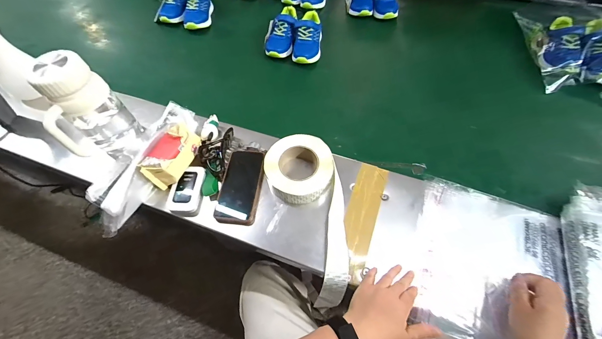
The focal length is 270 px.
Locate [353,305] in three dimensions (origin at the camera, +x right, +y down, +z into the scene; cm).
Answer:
(7.6, 19.7, 39.7)

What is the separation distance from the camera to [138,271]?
4.053 ft

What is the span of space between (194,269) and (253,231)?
2.883ft

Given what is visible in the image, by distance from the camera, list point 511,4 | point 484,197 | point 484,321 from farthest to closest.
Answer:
point 511,4, point 484,197, point 484,321

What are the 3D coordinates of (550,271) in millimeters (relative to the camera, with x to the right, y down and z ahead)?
(431, 176, 471)

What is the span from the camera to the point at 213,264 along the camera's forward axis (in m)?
1.228

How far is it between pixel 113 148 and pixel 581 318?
0.914 metres

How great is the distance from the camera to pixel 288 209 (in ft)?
1.778

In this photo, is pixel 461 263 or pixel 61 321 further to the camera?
pixel 61 321

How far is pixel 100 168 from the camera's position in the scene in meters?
0.598

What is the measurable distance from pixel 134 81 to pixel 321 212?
71.4 cm

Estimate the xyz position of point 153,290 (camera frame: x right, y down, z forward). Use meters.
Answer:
(-0.648, 0.530, 1.201)

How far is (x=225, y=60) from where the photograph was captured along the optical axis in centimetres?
86.3

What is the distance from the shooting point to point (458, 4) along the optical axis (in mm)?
1019

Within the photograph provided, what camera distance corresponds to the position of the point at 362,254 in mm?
496

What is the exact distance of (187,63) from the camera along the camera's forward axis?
86.5 centimetres

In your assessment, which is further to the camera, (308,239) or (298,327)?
(298,327)

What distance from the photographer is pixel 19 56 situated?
66.0 cm

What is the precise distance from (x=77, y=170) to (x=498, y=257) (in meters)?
0.862

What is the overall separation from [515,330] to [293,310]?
408mm

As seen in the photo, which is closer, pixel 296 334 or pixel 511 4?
pixel 296 334

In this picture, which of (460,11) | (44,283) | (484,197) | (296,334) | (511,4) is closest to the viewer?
(484,197)

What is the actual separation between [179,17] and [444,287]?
3.425 ft
